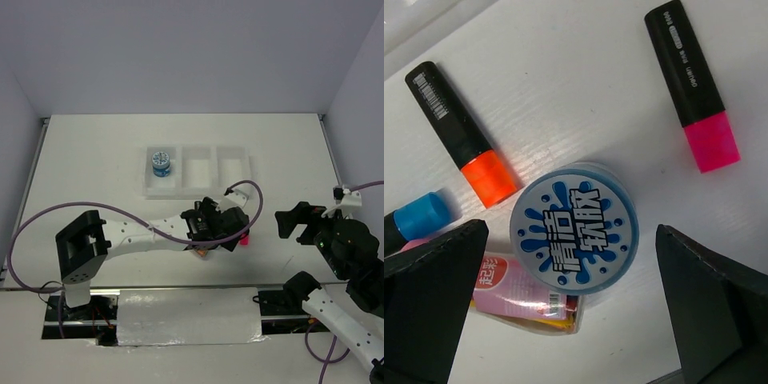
Any idea how far the pink-capped marker located at (693, 84) is from the blue-capped marker located at (391, 232), in m? Tell me briefly.
Answer: About 0.226 meters apart.
Please identify which of the pink-capped marker located at (693, 84) and the blue-capped marker located at (391, 232) is nearest the camera. Tell me briefly.
Answer: the pink-capped marker
Distance, the orange-capped marker located at (462, 136) to point (555, 77), in m? Tell me briefly.
Answer: 0.073 meters
Give me the range from the camera to the orange-capped marker located at (462, 136). Answer in m. Tell me briefly.
Answer: Approximately 0.208 meters.
I'd like to know the distance between point (386, 196) and point (570, 197). Answer in m. Tell me briefly.
Answer: Close to 0.165 meters.
Camera-to-point (763, 139) range, in m? Tell me briefly.
Answer: 0.199 meters.
Give me the range from the camera to point (737, 213). Answer in m. Tell me briefly.
Answer: 0.208 meters.
checking depth order, point (570, 197) or point (588, 40) nearer the camera? Tell me briefly.
Answer: point (570, 197)
